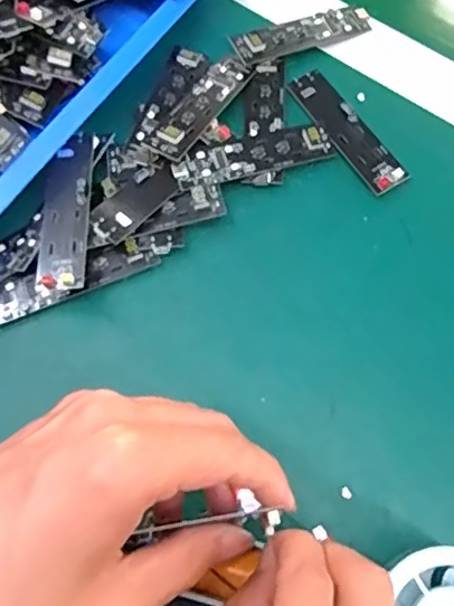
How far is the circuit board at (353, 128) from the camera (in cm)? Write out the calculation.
Opposite edges: (300, 76), (395, 188)
Real size ~ 8.6 cm
Apparent size = sqrt((395 - 300)**2 + (188 - 76)**2) = 147 px
Focal length ~ 630 px
Depth = focal length * real size / apparent size = 630 * 8.6 / 147 = 36.9 cm
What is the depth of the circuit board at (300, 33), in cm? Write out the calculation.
Opposite edges: (234, 54), (369, 16)
Real size ~ 8.7 cm
Apparent size = sqrt((369 - 234)**2 + (54 - 16)**2) = 140 px
Depth = focal length * real size / apparent size = 630 * 8.7 / 140 = 39.1 cm
